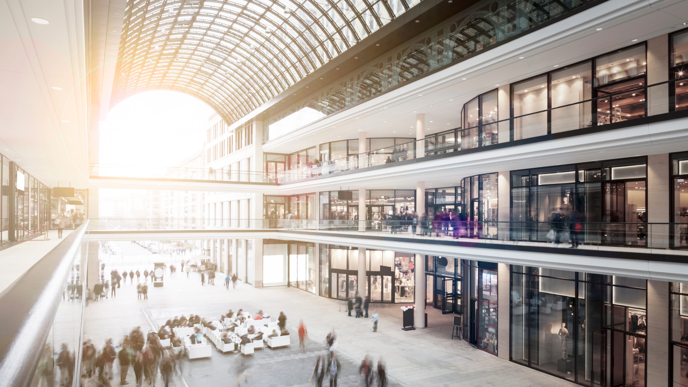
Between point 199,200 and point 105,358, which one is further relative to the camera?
point 199,200

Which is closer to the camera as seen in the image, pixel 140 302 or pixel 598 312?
pixel 598 312

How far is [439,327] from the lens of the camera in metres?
20.7

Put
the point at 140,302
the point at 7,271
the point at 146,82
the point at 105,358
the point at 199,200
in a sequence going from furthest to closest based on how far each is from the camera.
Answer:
the point at 199,200 → the point at 146,82 → the point at 140,302 → the point at 105,358 → the point at 7,271

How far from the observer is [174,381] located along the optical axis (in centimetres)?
1353

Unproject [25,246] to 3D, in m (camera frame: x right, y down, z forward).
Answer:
(-8.36, 1.39, 11.13)

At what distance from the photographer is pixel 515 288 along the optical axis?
15531 mm

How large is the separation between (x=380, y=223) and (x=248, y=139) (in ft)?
64.8

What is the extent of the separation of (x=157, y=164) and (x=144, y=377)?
60.2 ft

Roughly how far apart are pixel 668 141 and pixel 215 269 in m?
38.7

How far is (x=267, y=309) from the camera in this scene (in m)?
24.8

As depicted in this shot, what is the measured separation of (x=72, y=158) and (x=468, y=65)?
1398 cm

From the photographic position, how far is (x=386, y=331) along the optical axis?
1988 cm

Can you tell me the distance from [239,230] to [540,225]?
21555mm

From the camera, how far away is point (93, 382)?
13.1 m

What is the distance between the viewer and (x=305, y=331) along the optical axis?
58.3ft

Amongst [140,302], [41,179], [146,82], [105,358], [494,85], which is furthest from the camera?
[146,82]

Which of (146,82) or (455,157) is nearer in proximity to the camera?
(455,157)

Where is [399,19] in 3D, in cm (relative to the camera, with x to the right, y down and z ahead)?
(234, -731, 1783)

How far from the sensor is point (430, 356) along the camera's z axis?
16094 mm

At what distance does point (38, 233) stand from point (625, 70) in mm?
23315

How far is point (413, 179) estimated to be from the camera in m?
20.8

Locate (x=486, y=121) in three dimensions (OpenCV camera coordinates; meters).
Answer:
(5.74, -2.91, 17.05)
